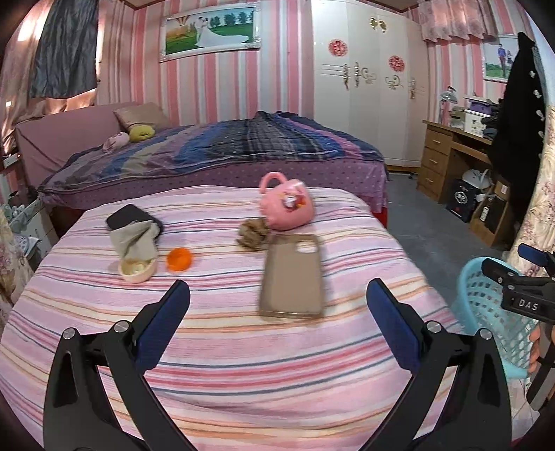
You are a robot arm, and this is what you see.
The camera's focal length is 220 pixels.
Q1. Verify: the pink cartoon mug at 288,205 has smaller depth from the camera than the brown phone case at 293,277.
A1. nope

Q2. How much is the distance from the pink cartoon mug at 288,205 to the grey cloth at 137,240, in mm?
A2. approx. 244 mm

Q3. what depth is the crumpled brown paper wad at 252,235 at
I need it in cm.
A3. approx. 32 cm

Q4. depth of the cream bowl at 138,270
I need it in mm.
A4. approx. 262 mm

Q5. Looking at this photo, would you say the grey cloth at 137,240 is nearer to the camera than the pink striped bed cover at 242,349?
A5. nope

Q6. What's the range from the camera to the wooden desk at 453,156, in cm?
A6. approx. 139 cm

